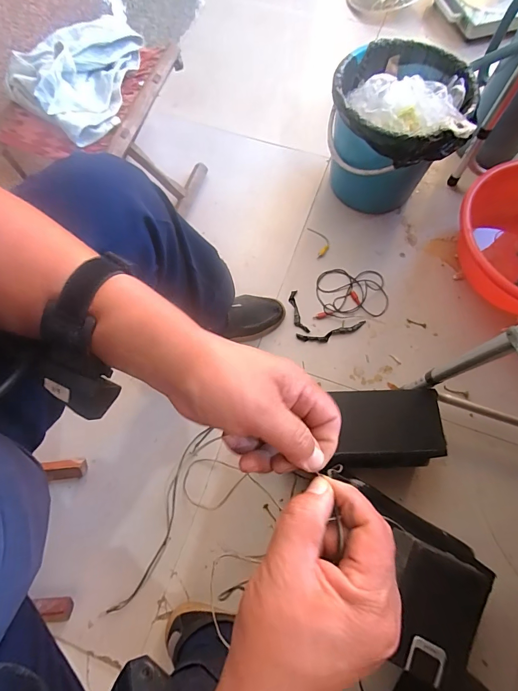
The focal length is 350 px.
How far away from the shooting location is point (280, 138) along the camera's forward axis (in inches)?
42.14

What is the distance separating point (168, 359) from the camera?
0.24m

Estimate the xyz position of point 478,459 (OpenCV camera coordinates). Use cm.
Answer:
(43.1, 22.3, 68.8)

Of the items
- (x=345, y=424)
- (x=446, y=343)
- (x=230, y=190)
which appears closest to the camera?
(x=345, y=424)

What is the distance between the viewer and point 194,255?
467mm

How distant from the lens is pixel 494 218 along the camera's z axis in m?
0.84

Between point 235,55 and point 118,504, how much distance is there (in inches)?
53.29

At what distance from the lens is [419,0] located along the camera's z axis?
100.7 cm

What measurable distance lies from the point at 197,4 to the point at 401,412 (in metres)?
1.38

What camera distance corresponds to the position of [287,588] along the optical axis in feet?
0.60

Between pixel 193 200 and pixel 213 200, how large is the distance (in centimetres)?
5.4

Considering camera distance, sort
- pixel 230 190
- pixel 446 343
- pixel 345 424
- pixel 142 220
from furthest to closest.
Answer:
pixel 230 190, pixel 446 343, pixel 345 424, pixel 142 220

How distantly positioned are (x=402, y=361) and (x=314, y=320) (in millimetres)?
208

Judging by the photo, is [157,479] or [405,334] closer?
[157,479]

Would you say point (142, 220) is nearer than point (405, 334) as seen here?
Yes

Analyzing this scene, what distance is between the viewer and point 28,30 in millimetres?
670

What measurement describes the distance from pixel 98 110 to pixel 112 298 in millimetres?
547

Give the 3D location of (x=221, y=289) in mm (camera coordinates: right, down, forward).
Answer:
(-61, -90, 565)

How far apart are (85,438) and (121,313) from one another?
0.58 m

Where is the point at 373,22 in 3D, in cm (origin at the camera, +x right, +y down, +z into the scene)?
(34.0, -96.4, 104.7)

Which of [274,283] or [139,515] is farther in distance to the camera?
[274,283]

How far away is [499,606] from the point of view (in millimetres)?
605

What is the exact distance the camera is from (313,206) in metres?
0.88
